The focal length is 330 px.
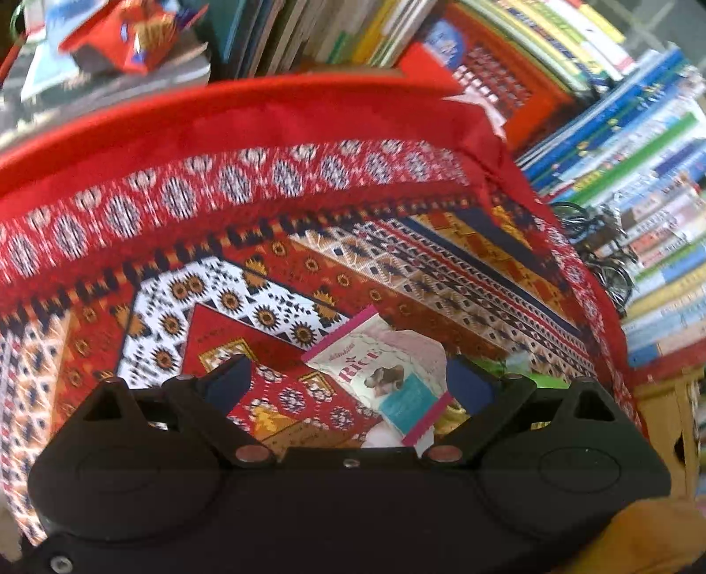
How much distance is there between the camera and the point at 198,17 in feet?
0.625

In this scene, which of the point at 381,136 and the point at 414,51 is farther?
the point at 414,51

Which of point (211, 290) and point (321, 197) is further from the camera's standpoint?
point (321, 197)

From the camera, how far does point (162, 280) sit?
17.8 centimetres

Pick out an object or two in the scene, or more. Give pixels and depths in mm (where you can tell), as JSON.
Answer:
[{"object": "pink-edged snack packet", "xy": [384, 371], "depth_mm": 168}, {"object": "red carton", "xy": [128, 35]}, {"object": "wooden drawer box", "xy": [666, 424]}]

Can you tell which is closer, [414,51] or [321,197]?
[321,197]

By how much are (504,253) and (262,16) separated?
319 mm

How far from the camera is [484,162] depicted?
0.317 meters

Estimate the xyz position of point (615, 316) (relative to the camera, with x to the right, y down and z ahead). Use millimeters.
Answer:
(350, 50, 333)

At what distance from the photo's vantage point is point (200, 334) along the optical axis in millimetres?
176

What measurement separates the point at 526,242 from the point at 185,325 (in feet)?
1.098

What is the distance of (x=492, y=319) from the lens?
0.858 feet

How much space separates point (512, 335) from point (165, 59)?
1.192 feet

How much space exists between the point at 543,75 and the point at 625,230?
211 mm

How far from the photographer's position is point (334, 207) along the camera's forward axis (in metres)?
0.243

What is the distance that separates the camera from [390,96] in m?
0.280

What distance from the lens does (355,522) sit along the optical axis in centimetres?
4.2

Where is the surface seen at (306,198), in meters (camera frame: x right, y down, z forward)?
(-0.033, -0.059, 0.234)
